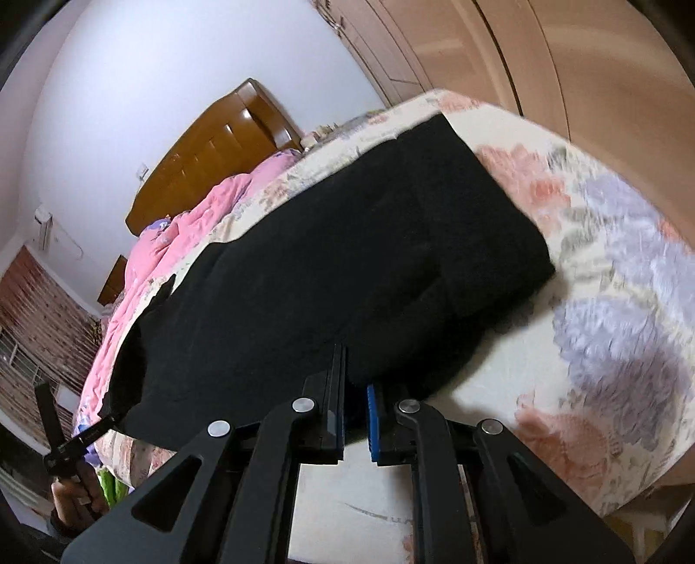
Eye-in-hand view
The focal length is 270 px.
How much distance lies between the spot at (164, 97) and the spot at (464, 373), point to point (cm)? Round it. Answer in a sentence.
It comes to 244cm.
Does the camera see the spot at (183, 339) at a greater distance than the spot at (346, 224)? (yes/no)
yes
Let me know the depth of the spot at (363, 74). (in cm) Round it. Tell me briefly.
138cm, roughly.
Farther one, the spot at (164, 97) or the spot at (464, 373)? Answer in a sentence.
I'd go with the spot at (164, 97).
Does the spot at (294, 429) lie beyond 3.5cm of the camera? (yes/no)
yes
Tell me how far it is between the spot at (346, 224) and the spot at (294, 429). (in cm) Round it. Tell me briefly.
Just about 16cm.
